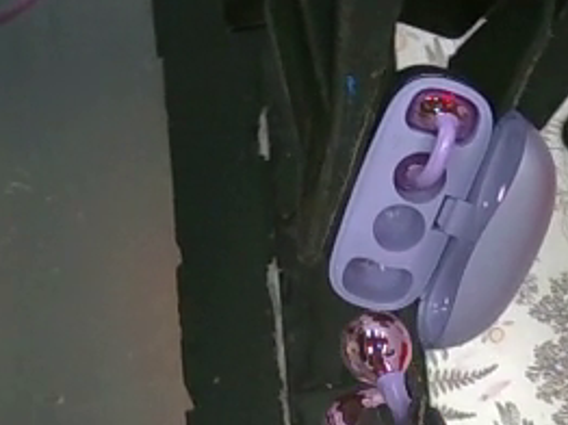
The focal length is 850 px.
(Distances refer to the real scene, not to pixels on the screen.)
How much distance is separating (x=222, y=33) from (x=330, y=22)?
306mm

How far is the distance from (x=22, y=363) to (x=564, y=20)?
0.39 meters

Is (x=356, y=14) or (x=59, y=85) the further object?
(x=59, y=85)

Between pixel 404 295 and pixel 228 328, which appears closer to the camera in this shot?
pixel 404 295

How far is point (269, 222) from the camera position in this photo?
48.0 cm

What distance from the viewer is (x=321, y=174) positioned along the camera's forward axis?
21.6 cm

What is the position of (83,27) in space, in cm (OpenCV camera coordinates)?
(-11.6, -10.7, 54.1)

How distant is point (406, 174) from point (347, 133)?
0.68 inches

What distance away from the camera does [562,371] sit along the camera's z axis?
421 millimetres

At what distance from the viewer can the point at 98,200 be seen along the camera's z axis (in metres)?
0.51

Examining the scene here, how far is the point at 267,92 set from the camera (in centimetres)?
50.1

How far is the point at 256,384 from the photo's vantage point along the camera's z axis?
45.9cm

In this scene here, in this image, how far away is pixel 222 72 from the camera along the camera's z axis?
0.51 meters

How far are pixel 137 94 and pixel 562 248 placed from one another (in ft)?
0.85

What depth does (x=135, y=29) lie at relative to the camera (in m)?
0.53

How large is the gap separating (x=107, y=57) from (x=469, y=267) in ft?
1.25

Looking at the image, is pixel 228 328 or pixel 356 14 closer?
pixel 356 14

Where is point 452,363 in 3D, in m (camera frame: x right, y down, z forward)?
(0.088, 0.079, 0.436)

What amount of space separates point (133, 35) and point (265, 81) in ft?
0.28

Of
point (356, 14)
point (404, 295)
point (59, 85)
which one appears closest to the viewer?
point (356, 14)

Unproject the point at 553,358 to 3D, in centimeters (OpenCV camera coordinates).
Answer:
(14.0, 7.5, 42.4)

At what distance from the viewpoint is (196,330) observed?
47.5cm

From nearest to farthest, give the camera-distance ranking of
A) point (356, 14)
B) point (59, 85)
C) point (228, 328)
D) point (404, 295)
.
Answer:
point (356, 14) → point (404, 295) → point (228, 328) → point (59, 85)
